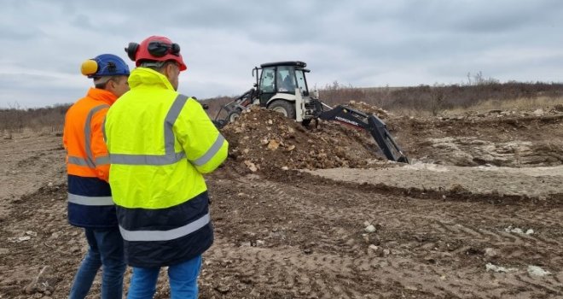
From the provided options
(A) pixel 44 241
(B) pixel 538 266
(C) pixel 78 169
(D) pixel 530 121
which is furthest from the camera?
(D) pixel 530 121

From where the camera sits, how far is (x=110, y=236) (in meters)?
2.57

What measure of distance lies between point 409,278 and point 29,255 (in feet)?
13.5

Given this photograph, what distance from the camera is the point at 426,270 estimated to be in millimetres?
3992

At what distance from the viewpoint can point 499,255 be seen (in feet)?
13.9

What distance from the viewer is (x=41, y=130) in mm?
24672

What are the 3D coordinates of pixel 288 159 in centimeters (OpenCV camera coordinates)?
(17, 23, 974)

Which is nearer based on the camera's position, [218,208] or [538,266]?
[538,266]

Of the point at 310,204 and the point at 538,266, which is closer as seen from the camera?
the point at 538,266

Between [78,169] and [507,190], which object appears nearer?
[78,169]

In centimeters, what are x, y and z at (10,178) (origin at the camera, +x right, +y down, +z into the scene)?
(-580, 63, 893)

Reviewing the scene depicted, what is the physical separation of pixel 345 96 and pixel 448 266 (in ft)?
103

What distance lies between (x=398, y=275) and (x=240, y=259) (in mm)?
1564

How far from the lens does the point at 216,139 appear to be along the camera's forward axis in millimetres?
2168

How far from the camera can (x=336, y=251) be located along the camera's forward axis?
14.8ft

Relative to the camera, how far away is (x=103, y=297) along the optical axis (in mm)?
2748

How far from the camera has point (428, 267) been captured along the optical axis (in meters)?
4.05

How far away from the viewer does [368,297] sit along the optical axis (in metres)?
3.46

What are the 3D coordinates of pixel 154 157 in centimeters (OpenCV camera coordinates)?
(-63, 4, 208)

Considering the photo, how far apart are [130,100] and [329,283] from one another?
8.06 feet

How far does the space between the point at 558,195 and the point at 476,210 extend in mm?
1651

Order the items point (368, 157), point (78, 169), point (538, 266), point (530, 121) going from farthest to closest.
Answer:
point (530, 121), point (368, 157), point (538, 266), point (78, 169)

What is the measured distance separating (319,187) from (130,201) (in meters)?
5.78
